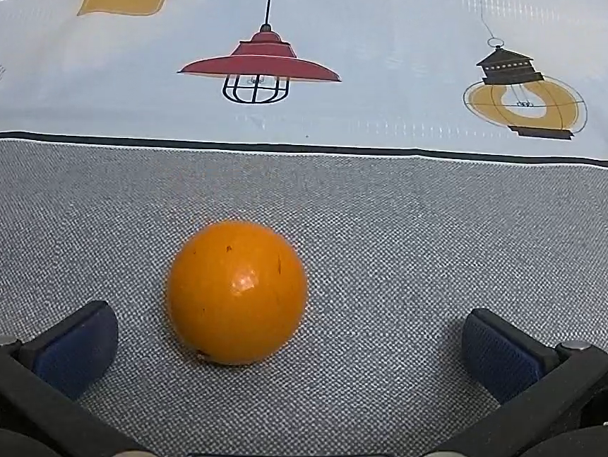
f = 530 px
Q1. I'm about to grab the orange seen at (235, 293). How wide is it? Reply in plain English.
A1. It measures about 3.6 centimetres.

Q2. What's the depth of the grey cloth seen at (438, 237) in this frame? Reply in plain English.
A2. The depth is 17.8 centimetres.

